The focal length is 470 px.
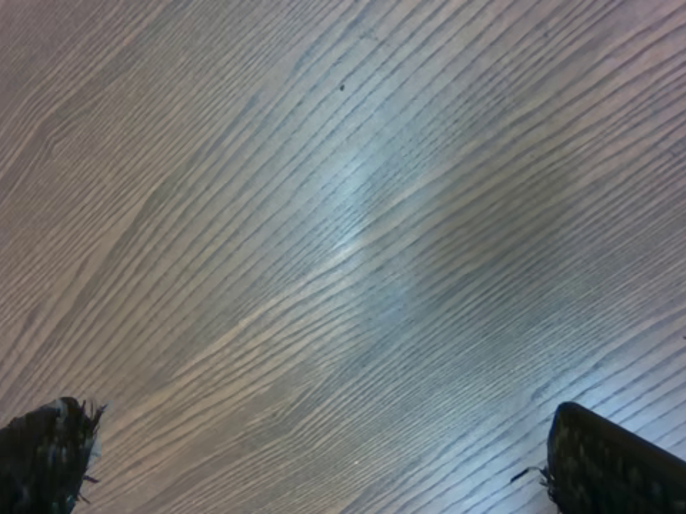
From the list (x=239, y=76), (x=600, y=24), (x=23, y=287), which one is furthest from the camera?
(x=23, y=287)

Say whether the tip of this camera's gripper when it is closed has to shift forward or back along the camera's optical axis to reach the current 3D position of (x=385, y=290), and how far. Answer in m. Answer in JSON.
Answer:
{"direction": "forward", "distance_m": 0.240}

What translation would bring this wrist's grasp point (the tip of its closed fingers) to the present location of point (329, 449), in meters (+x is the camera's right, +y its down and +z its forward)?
(-0.007, 0.116, 0.269)

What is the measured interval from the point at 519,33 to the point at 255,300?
0.256 m

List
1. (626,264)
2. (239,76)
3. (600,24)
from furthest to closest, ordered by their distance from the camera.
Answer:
(239,76) → (626,264) → (600,24)

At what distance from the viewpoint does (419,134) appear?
12.35 inches

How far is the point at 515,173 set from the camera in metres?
0.308

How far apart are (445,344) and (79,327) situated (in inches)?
11.84

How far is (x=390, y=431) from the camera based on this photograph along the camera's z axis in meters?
0.353

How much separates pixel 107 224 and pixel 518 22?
330 millimetres

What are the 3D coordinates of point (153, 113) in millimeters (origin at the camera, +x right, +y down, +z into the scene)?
(-142, -108, 342)

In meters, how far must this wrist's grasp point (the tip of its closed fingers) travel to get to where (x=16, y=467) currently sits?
0.053

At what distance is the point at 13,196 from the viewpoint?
1.224 ft

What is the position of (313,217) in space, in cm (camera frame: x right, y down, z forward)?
(-2.1, -2.8, 33.5)

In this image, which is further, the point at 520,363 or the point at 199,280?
the point at 199,280

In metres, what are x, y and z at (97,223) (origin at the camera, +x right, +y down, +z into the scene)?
(-0.197, -0.027, 0.364)

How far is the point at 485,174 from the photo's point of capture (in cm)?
31.1

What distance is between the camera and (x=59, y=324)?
38.7cm

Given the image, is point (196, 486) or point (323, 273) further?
point (196, 486)

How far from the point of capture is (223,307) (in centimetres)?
35.8

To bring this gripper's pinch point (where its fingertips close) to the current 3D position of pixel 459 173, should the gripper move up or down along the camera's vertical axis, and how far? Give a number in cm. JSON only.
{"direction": "up", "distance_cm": 9.1}

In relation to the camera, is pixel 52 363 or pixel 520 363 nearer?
pixel 520 363

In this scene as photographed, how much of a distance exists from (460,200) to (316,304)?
0.417 feet

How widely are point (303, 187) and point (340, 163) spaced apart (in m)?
0.032

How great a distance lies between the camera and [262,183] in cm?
33.7

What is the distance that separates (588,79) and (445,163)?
99 mm

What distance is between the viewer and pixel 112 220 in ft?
1.188
